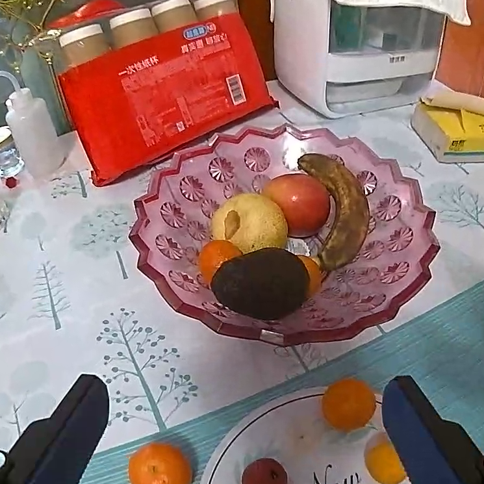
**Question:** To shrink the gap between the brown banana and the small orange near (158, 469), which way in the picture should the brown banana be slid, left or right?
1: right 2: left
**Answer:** 2

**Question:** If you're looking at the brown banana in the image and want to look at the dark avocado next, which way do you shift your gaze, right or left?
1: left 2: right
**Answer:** 1

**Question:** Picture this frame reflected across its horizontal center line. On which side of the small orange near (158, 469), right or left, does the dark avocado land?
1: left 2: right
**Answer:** 2

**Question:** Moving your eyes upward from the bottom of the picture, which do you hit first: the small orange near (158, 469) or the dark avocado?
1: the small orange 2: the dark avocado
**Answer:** 1

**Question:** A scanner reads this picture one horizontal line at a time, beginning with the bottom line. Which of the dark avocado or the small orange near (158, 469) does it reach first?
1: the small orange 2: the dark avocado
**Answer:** 1

